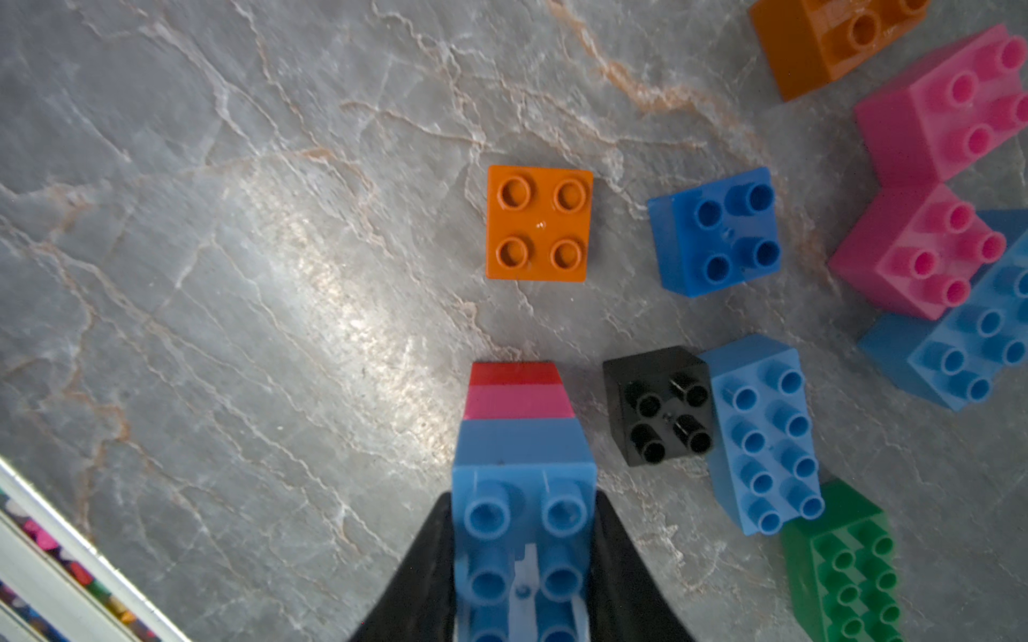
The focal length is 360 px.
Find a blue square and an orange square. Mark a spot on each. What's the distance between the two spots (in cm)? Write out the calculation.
Blue square: at (717, 234), depth ≈ 11.4 cm
Orange square: at (538, 223), depth ≈ 10.8 cm
Offset in the image plane ≈ 5.7 cm
Depth offset = 11.4 - 10.8 = 0.6 cm
Distance = sqrt(offset in the image plane^2 + depth offset^2) = sqrt(5.7^2 + 0.6^2) = 5.7 cm
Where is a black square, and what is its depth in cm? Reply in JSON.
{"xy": [659, 405], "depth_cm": 11.9}
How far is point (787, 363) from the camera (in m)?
0.124
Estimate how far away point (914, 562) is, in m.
0.170
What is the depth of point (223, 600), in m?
0.150
